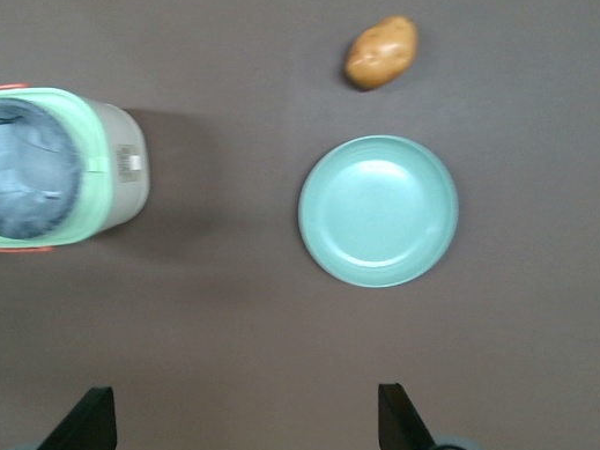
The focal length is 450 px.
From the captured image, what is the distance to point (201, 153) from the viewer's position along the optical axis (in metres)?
0.60

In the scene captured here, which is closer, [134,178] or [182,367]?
[134,178]

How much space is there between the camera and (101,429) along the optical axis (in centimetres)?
12.5

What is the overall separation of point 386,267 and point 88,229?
37.1 cm

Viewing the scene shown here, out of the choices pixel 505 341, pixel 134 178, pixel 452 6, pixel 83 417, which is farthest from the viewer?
pixel 505 341

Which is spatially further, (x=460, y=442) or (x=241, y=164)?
(x=460, y=442)

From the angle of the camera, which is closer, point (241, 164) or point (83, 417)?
point (83, 417)

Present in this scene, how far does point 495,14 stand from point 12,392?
2.839 ft

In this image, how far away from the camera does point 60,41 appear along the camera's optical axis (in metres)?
0.58

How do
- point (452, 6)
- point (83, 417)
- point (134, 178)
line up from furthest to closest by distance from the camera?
1. point (452, 6)
2. point (134, 178)
3. point (83, 417)

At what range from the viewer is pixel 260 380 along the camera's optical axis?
2.111 feet

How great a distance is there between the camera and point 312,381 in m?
0.64

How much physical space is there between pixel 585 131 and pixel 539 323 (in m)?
0.26

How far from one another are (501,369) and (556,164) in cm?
28.8

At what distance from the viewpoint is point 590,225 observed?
599mm

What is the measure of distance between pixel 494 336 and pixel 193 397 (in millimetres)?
438

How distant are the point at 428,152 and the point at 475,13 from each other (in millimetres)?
182

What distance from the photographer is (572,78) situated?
0.57m

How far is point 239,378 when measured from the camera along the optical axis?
644mm

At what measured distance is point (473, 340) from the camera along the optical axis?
2.055 ft

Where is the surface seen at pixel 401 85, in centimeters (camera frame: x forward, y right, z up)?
(57.7, 13.0, 18.0)

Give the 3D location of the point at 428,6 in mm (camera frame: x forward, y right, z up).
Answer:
(562, 160, 273)

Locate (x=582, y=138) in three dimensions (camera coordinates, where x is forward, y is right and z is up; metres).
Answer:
(0.582, 0.360, 0.111)
